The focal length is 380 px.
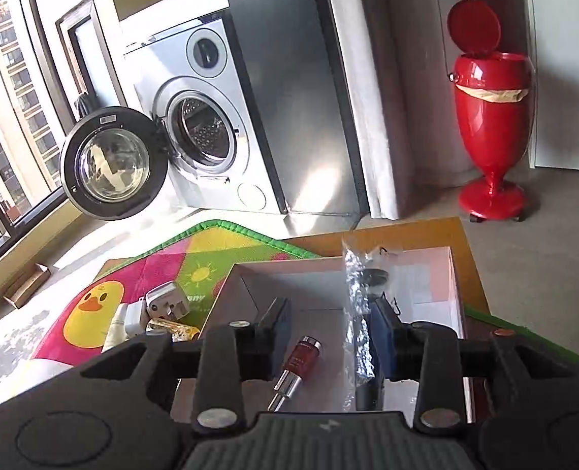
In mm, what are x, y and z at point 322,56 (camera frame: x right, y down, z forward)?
(92, -538, 1050)

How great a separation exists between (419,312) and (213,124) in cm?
140.6

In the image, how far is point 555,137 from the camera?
47.33 inches

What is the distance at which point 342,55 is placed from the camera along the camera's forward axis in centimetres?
102.8

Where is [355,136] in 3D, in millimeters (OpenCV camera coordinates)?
(213, -322, 1192)

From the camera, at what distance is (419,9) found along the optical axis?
3.360 ft

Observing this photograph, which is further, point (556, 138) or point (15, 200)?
point (15, 200)

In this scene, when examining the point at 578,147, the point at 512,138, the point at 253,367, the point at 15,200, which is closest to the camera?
the point at 253,367

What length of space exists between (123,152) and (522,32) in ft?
5.87

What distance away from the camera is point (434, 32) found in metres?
1.05

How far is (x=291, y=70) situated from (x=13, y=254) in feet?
5.76

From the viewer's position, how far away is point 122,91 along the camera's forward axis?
64.54 inches

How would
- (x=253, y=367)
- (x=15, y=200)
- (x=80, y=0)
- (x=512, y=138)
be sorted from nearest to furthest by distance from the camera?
1. (x=253, y=367)
2. (x=512, y=138)
3. (x=80, y=0)
4. (x=15, y=200)

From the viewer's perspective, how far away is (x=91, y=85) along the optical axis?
175.5 cm

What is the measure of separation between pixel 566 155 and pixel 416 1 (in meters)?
0.87

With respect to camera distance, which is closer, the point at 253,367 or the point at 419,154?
the point at 253,367

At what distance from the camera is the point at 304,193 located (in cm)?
143.8

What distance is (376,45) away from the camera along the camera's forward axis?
39.22 inches

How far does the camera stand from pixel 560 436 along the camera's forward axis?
43mm

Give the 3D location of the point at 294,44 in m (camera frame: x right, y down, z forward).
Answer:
(0.006, -0.585, 1.066)

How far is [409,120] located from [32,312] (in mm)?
1871

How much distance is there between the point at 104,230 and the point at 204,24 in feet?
4.26

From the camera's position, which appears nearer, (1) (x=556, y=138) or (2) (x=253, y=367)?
(2) (x=253, y=367)
